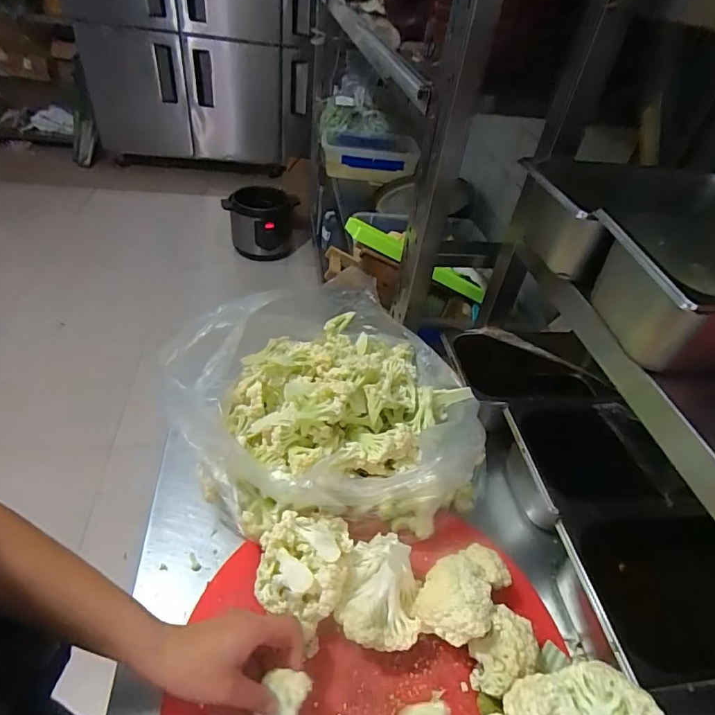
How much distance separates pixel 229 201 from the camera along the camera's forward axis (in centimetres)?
200.4

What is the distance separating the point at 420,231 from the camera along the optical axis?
0.73 m

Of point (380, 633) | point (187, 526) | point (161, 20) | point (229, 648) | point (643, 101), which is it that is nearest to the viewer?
point (229, 648)

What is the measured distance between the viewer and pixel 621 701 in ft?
1.13

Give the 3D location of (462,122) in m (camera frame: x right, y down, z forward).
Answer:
(0.165, -0.369, 0.705)

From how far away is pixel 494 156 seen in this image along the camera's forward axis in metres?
1.17

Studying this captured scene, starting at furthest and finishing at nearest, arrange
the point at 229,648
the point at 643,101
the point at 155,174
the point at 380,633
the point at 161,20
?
the point at 155,174, the point at 161,20, the point at 643,101, the point at 380,633, the point at 229,648

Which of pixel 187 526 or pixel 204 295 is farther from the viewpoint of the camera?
pixel 204 295

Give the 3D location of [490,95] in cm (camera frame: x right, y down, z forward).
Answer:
(18.7, -36.9, 63.2)

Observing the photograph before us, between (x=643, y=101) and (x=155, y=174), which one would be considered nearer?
(x=643, y=101)

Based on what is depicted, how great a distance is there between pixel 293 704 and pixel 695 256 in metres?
0.60

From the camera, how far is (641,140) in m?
0.71

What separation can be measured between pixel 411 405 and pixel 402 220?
0.76m

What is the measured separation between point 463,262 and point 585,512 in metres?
0.41

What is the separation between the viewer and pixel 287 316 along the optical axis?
698 millimetres

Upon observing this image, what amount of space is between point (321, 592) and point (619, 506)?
36.8 centimetres

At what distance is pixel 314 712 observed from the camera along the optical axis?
427mm

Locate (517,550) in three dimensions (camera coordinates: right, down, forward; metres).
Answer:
(0.221, 0.265, 0.615)

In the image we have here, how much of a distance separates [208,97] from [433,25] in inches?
83.85

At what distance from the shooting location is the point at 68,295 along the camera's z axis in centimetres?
240.9

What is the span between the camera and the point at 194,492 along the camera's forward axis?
60.1cm

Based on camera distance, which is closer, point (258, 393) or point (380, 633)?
point (380, 633)

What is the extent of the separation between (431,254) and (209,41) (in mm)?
2008
